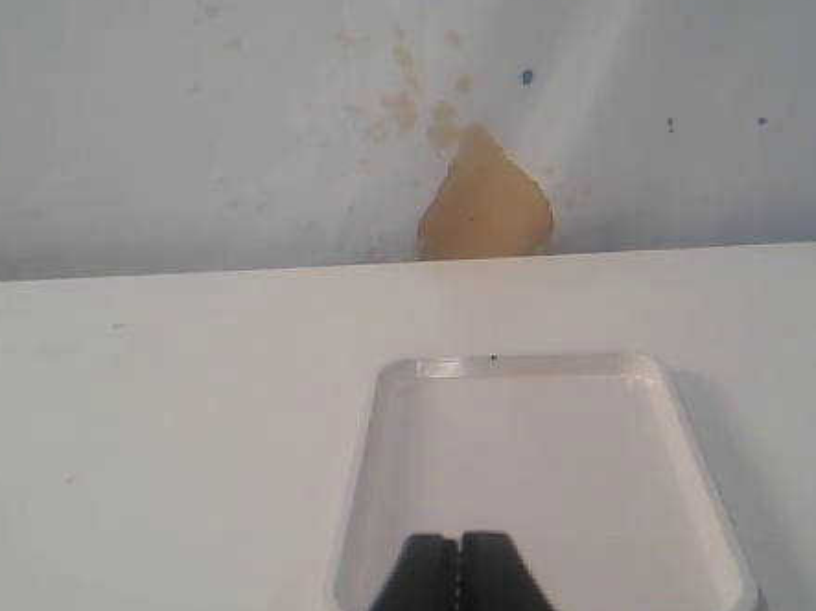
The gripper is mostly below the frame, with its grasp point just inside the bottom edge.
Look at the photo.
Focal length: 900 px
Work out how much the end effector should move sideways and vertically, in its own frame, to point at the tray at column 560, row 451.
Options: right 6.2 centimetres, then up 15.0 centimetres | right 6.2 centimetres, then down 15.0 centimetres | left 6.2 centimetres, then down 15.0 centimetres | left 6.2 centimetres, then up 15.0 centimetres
right 6.2 centimetres, then down 15.0 centimetres
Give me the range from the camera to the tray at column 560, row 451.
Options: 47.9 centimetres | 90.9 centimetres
47.9 centimetres
